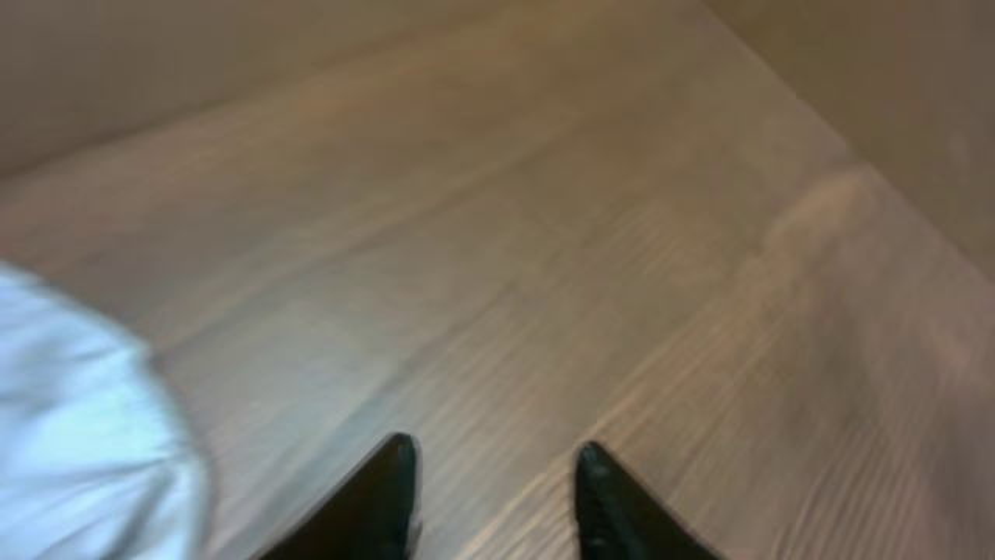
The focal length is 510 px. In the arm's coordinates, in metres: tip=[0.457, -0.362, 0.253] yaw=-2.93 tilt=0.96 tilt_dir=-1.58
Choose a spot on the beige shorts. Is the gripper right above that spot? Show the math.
Beige shorts: at (78, 436)
Spot straight below the gripper: (375, 511)
Offset right in the image: about -0.170 m
Offset up in the image: about 0.036 m
Image right, in the arm's axes = (cos(yaw), sin(yaw)) = (cos(-2.93), sin(-2.93)) = (-0.978, -0.210)
Image up, in the arm's axes = (-sin(yaw), cos(yaw)) = (0.210, -0.978)
Move = offset right * image right + offset up * image up = -0.170 * (-0.978, -0.210) + 0.036 * (0.210, -0.978) = (0.174, 0.000) m
New position = tip + move = (0.457, -0.362) + (0.174, 0.000) = (0.631, -0.362) m
Distance to move = sqrt(0.174^2 + 0.000^2) = 0.174 m
Lined up (within 0.02 m)? 0.174 >= 0.02, so no
